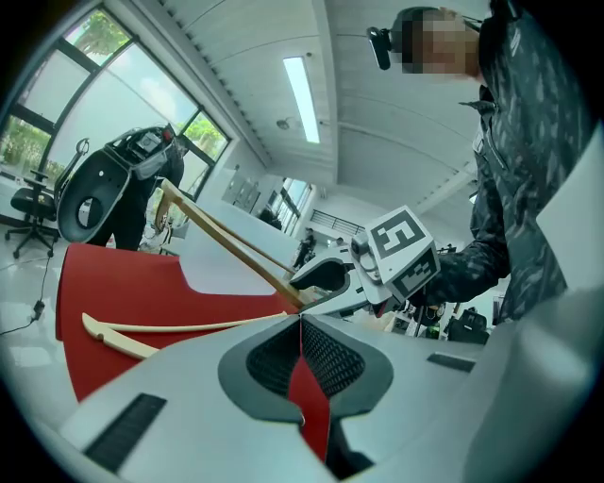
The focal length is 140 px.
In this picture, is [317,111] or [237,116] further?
[237,116]

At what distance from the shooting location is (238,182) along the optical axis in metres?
2.566

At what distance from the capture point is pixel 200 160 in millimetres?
2300

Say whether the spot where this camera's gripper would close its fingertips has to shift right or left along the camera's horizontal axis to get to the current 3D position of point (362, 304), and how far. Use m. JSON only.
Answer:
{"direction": "right", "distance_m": 0.064}

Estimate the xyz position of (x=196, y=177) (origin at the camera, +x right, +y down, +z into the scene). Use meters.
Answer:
(-2.150, -1.327, 2.413)

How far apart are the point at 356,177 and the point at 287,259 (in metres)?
3.162

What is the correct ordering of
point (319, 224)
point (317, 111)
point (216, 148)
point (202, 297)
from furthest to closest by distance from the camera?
1. point (319, 224)
2. point (216, 148)
3. point (317, 111)
4. point (202, 297)

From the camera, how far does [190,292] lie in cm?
30.7

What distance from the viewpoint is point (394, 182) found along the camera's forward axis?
254.2cm

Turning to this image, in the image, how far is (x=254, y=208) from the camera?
3.847 m

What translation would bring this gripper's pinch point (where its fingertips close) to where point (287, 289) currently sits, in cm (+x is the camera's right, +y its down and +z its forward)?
(-2.7, 1.3, 8.5)

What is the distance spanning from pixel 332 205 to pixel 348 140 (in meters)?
2.485

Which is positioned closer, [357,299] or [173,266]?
[357,299]

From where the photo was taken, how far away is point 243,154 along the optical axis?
111.81 inches

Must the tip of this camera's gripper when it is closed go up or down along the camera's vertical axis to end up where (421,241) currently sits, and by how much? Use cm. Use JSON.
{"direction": "up", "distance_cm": 5.3}

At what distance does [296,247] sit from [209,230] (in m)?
0.448

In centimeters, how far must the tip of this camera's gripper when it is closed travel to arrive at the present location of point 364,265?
9.2

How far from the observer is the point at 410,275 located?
12.0 cm

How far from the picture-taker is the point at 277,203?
14.072 ft

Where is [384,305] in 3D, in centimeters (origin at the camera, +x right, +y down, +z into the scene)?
(9.8, 7.4, 14.6)

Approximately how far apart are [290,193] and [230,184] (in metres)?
2.205

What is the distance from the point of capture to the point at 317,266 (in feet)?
0.728

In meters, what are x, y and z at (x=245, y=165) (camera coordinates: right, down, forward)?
(-1.315, -1.824, 3.036)

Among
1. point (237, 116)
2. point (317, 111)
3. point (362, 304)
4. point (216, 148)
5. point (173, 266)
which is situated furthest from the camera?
point (216, 148)

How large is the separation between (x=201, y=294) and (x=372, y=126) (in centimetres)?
257.1

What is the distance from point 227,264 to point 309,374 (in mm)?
329

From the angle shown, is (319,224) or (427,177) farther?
(319,224)
